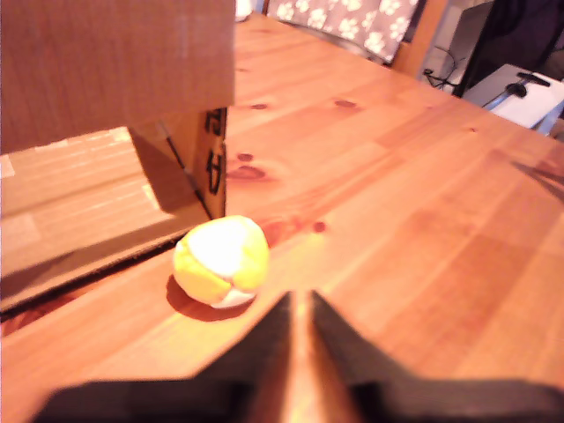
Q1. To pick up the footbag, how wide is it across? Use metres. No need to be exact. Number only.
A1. 0.06

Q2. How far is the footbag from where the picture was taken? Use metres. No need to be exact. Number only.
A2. 0.22

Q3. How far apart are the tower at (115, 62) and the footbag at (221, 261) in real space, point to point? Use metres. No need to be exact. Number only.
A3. 0.11

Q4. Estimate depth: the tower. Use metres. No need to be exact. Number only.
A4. 0.18

